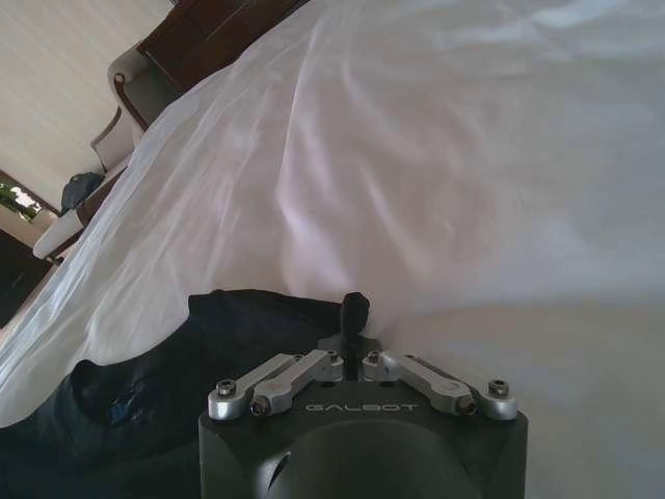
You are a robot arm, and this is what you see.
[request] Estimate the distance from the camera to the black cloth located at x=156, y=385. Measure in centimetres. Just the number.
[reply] 30.3
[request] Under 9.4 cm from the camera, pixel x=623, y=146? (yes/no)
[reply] No
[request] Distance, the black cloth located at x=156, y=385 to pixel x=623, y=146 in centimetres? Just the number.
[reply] 32.7
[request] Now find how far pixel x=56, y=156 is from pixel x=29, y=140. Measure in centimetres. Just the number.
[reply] 22.4
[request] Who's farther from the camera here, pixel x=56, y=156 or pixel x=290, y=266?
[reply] pixel x=56, y=156
